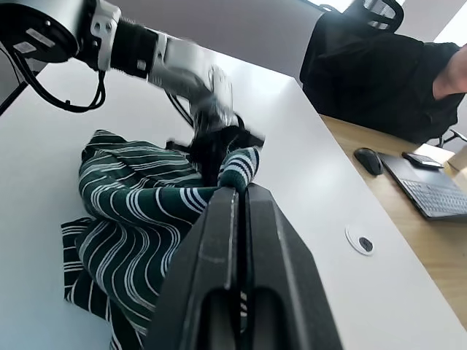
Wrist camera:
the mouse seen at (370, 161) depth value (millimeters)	667
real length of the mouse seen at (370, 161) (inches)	3.8
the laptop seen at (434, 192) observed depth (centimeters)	68.0
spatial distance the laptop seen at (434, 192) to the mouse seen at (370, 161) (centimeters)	22.9
